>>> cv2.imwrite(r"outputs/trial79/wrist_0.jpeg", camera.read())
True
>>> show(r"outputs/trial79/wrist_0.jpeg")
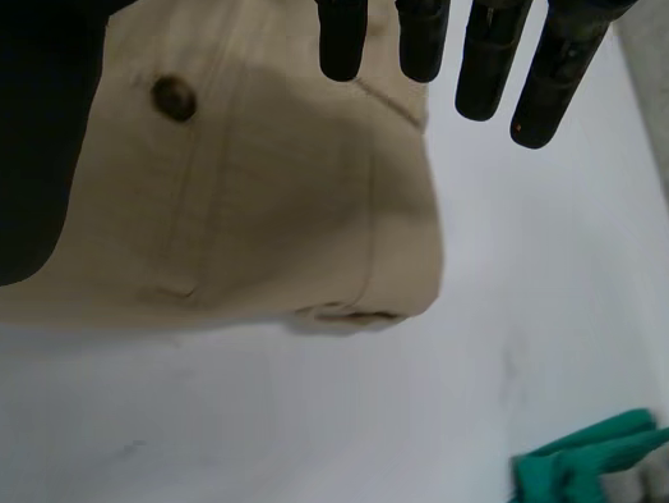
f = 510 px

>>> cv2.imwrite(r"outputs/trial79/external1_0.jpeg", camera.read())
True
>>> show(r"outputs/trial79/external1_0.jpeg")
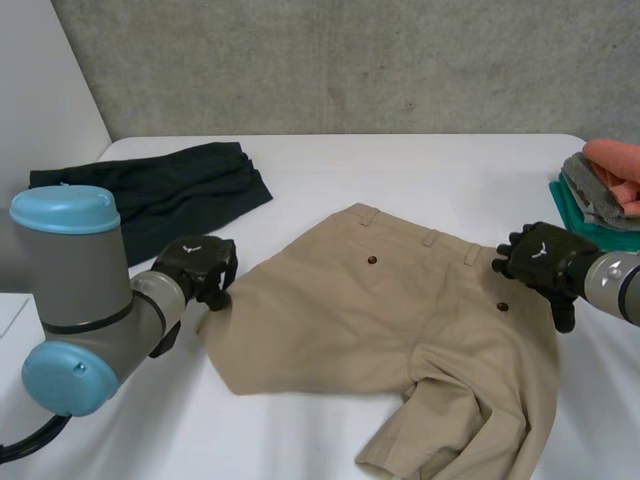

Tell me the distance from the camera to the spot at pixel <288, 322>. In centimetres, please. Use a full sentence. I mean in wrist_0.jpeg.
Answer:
The spot at pixel <288, 322> sits 19.9cm from the camera.
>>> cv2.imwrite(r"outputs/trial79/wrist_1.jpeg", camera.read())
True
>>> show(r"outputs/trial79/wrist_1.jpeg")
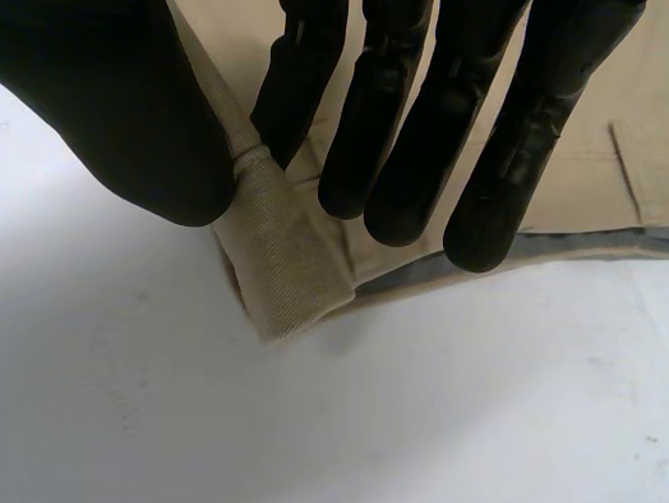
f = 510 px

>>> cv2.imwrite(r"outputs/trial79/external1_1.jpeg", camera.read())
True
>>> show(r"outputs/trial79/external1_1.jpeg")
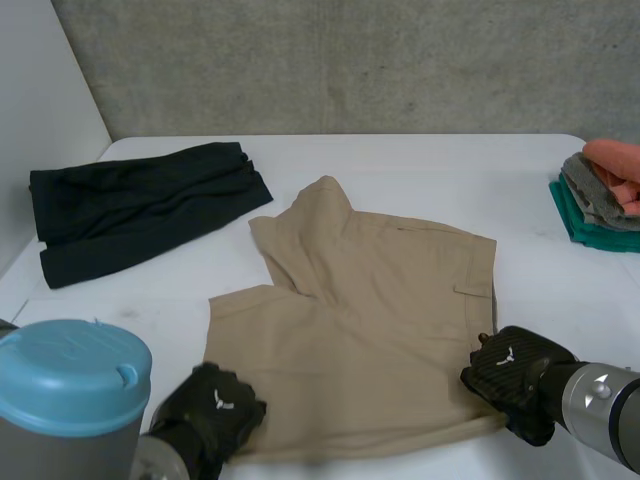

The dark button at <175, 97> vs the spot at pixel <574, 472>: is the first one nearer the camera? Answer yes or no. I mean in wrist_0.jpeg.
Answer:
Yes
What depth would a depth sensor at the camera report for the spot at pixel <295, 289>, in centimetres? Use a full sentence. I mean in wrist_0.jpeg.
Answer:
The camera is separated from the spot at pixel <295, 289> by 19.5cm.
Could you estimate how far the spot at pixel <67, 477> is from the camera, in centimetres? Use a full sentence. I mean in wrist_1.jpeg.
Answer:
Relative to the camera, the spot at pixel <67, 477> sits at a depth of 14.2cm.
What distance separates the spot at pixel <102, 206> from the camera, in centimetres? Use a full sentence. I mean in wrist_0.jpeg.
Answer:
The photo places the spot at pixel <102, 206> at a depth of 15.9cm.
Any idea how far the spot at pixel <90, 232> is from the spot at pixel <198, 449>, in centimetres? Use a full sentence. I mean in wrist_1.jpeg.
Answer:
The spot at pixel <198, 449> lies at a distance from the spot at pixel <90, 232> of about 7.7cm.
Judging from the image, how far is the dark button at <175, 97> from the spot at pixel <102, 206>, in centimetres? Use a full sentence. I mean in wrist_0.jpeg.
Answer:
Between the dark button at <175, 97> and the spot at pixel <102, 206>, the distance is 5.2cm.
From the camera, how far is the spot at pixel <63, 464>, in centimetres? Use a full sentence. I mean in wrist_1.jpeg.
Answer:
The spot at pixel <63, 464> has a depth from the camera of 14.2cm.
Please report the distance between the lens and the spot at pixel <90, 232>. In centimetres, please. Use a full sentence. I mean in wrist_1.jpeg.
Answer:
The spot at pixel <90, 232> appears at a camera distance of 16.1cm.
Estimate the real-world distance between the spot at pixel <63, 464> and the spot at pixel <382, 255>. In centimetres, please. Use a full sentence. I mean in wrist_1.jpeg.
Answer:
The actual distance between the spot at pixel <63, 464> and the spot at pixel <382, 255> is close to 12.7cm.
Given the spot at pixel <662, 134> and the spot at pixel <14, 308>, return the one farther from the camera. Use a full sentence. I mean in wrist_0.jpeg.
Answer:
Depth comparison of the spot at pixel <662, 134> and the spot at pixel <14, 308>: the farther is the spot at pixel <662, 134>.
